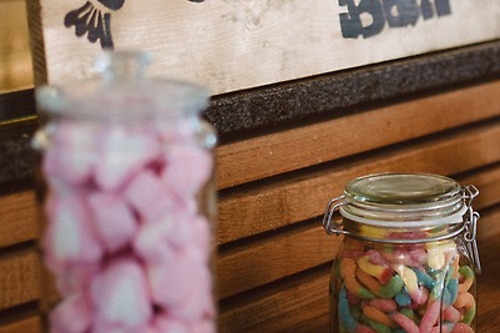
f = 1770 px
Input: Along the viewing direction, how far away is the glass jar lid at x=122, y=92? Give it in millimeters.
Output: 1105 mm
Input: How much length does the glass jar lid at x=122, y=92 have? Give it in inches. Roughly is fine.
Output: 4 in
